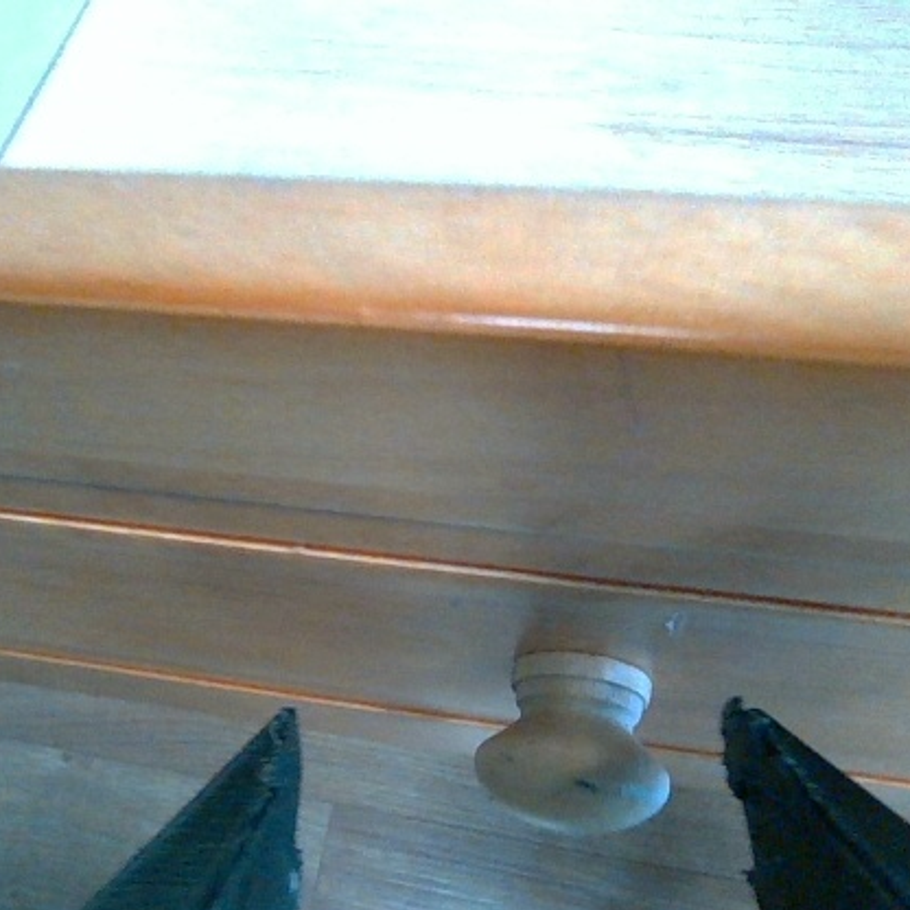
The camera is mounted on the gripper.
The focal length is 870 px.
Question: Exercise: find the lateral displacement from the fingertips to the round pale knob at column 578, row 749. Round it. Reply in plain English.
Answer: For the fingers to line up with the round pale knob at column 578, row 749, the hand should shift 1 cm right.

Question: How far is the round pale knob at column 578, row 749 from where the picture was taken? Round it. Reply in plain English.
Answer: From the look of it, the round pale knob at column 578, row 749 is 10 cm from the camera.

